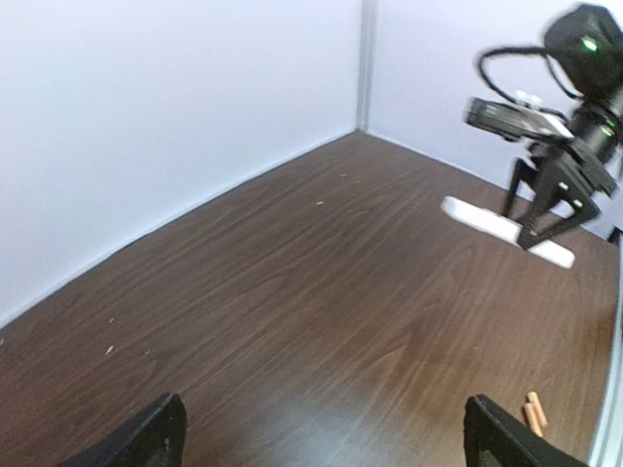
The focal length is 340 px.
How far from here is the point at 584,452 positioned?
0.782 ft

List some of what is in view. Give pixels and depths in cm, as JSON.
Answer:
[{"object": "remote control", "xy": [479, 220], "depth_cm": 26.1}]

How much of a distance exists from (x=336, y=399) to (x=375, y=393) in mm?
42

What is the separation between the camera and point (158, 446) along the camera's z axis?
0.248ft

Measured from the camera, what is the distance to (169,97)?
19.75 inches

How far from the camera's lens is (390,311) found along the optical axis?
0.415 m

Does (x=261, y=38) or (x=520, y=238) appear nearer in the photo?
(x=520, y=238)

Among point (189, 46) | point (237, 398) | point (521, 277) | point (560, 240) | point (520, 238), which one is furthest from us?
point (560, 240)

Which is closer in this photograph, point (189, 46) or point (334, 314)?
point (334, 314)

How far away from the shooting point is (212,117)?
58.1cm

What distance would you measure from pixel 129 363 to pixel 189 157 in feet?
1.227

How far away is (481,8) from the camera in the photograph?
1.793 feet

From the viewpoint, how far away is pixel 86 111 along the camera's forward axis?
40.8cm

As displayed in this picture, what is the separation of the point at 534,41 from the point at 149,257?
2.681 ft

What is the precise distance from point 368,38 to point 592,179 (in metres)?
0.715

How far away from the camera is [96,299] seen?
16.87 inches

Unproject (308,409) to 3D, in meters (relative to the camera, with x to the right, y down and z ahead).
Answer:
(-0.004, 0.180, 0.318)

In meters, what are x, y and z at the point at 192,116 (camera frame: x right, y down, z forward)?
(-0.210, -0.206, 0.552)
